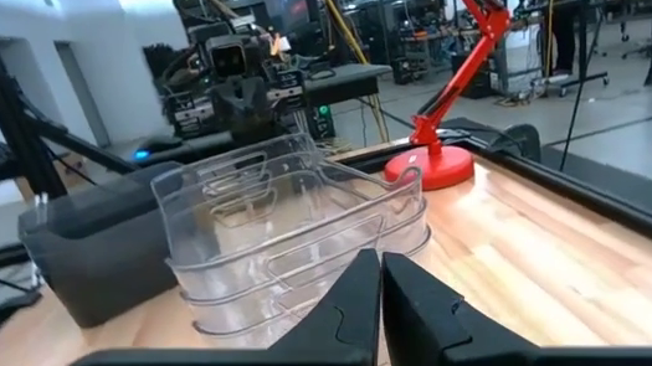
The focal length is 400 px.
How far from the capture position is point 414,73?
5.17m

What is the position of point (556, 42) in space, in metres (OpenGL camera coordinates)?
(2.368, 1.438, -4.038)

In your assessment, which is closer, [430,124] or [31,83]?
[430,124]

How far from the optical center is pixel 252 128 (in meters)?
0.53

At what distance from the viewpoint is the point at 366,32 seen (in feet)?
16.35

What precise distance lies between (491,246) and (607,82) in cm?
453.3

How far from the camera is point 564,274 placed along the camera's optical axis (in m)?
0.35

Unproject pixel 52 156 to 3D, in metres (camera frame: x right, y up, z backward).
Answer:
(-0.437, 0.041, -0.664)

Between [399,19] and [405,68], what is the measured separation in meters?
0.60

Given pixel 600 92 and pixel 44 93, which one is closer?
pixel 600 92

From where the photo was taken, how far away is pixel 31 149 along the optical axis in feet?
2.10

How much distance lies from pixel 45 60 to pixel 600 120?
5496 millimetres

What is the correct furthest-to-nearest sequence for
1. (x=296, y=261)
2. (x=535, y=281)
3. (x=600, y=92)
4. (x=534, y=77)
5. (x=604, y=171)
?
(x=534, y=77) → (x=600, y=92) → (x=604, y=171) → (x=535, y=281) → (x=296, y=261)

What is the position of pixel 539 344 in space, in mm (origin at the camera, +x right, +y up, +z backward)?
(159, -120, -288)

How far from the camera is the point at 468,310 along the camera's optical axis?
0.07 metres

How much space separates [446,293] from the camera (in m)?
0.08

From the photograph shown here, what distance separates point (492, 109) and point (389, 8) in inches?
75.08

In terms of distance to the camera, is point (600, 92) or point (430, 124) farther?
point (600, 92)

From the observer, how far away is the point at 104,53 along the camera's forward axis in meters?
4.88

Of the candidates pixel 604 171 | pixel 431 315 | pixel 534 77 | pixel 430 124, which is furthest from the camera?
pixel 534 77

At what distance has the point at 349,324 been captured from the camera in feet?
0.21

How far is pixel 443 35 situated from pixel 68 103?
14.756 feet

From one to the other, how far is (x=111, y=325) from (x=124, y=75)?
523.3 cm
